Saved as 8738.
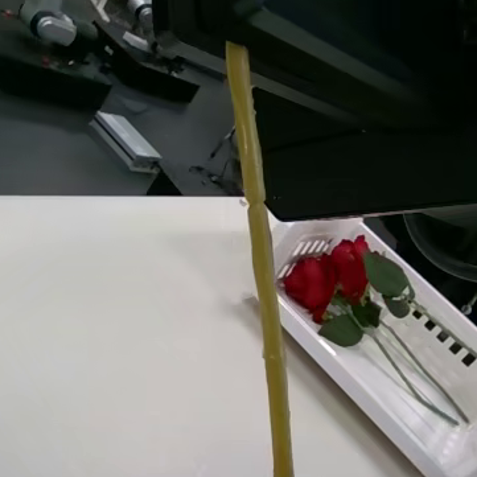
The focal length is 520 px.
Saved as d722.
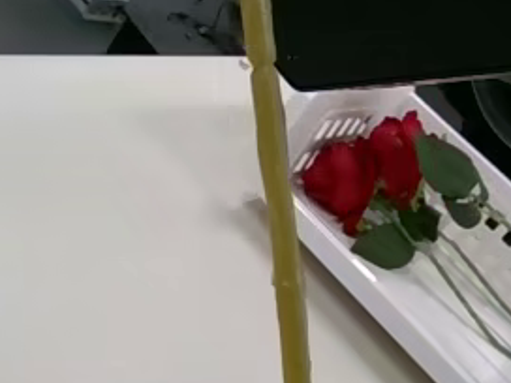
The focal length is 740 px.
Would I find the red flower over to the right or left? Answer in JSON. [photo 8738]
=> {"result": "right"}
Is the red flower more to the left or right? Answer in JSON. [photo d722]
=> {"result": "right"}
